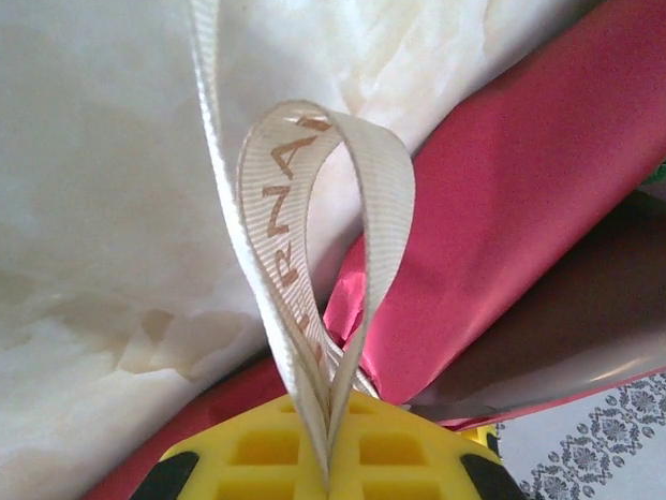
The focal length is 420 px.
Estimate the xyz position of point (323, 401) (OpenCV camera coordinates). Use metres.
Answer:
(-0.002, 0.026, 0.071)

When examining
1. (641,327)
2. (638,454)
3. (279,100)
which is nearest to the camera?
(279,100)

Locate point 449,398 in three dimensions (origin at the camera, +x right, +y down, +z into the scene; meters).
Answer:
(0.034, 0.044, 0.124)

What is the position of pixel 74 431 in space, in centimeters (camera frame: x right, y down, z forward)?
(-6.9, 4.9, 11.0)

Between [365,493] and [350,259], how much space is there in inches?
3.35

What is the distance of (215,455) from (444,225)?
8.7 centimetres

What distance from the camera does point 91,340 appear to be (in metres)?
0.092

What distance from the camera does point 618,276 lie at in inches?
4.76

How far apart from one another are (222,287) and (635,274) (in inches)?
4.51

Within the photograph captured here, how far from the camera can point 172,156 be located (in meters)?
0.075

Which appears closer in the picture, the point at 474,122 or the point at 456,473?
the point at 456,473

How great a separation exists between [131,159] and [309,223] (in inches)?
2.13

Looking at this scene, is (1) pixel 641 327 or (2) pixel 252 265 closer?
(2) pixel 252 265

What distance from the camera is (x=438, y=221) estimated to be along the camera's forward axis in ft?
0.406

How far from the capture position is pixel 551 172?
116 millimetres

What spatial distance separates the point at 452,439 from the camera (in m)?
0.069

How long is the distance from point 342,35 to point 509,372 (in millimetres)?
98

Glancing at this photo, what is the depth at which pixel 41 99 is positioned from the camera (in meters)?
0.056

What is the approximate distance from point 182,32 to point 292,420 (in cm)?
6.5

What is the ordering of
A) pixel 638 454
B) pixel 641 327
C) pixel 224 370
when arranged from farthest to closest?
pixel 638 454 → pixel 224 370 → pixel 641 327

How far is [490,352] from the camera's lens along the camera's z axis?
0.409 feet

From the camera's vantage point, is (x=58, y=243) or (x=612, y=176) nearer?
(x=58, y=243)

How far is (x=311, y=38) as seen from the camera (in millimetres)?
78
